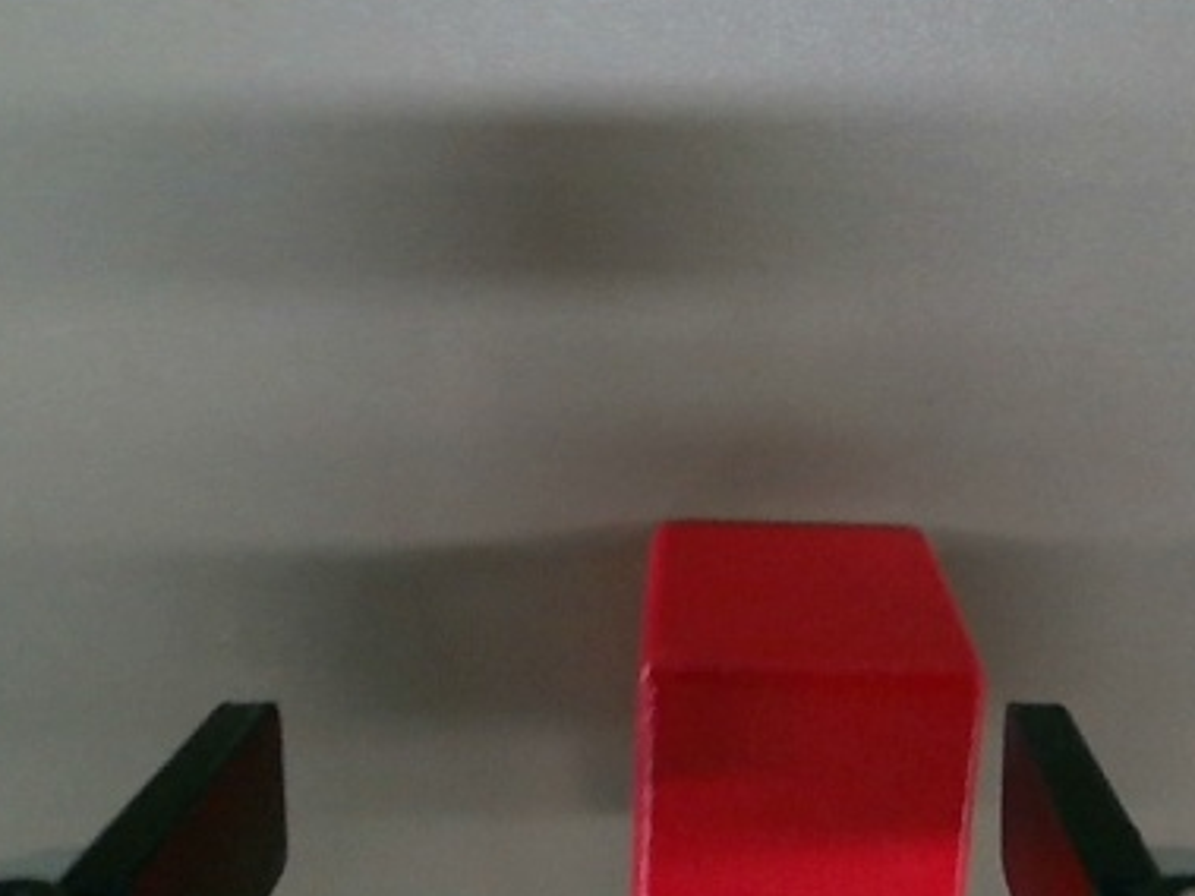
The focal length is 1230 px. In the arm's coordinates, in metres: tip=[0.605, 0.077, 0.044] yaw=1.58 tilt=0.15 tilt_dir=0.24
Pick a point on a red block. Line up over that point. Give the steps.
Red block: pixel (815, 689)
Spot straight below the gripper: (646, 713)
Gap right in the image ~ 0.023 m
Gap up in the image ~ 0.003 m
Image right, in the arm's axes = (cos(yaw), sin(yaw)) = (cos(1.58), sin(1.58)) = (-0.009, 1.000)
Image up, in the arm's axes = (-sin(yaw), cos(yaw)) = (-1.000, -0.009)
Move = gap right * image right + gap up * image up = 0.023 * (-0.009, 1.000) + 0.003 * (-1.000, -0.009) = (-0.003, 0.023) m
Goal = tip + move = (0.605, 0.077) + (-0.003, 0.023) = (0.602, 0.100) m
Length of the move = sqrt((-0.003)**2 + 0.023**2) = 0.023 m
Lined up before the move (within 0.02 m)? 0.023 >= 0.02, so no
